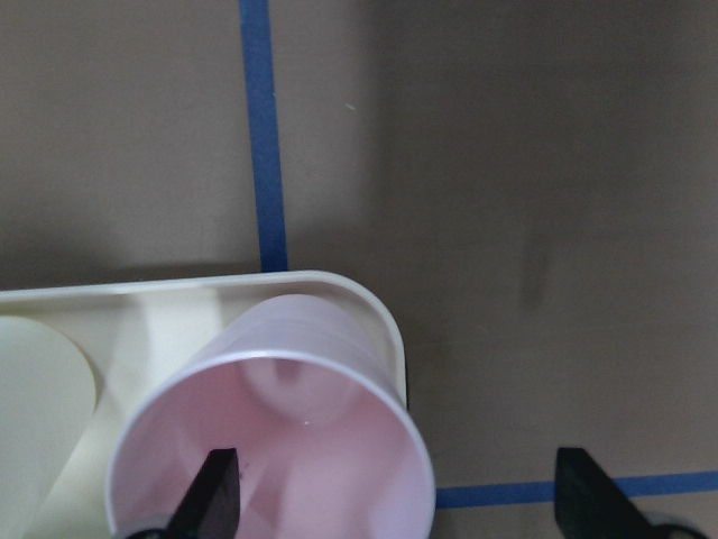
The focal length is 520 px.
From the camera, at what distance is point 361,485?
16.4 centimetres

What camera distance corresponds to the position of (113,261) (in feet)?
0.629

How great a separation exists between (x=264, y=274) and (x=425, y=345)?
2.71 inches

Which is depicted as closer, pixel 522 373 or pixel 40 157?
pixel 40 157

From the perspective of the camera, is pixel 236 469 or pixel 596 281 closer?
pixel 236 469

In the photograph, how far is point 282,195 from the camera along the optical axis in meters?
0.189

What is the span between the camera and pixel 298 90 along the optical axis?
0.181m

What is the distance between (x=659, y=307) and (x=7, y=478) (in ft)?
0.738

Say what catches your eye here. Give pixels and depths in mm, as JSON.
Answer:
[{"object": "cream tray", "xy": [349, 294], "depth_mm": 193}, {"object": "pink cup", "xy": [282, 439], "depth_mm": 194}]

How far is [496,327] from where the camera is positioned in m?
0.205

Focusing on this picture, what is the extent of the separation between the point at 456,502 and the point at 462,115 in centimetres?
15.9

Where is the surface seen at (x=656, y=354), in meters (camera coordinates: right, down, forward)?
(0.119, 0.033, 0.210)

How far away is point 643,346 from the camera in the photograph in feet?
0.686

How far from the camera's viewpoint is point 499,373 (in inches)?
8.24

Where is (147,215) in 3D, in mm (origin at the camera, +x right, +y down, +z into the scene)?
(-78, -21, 188)

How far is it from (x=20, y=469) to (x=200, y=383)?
0.052 metres

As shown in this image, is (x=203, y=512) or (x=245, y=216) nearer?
(x=203, y=512)

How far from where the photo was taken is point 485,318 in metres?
0.204
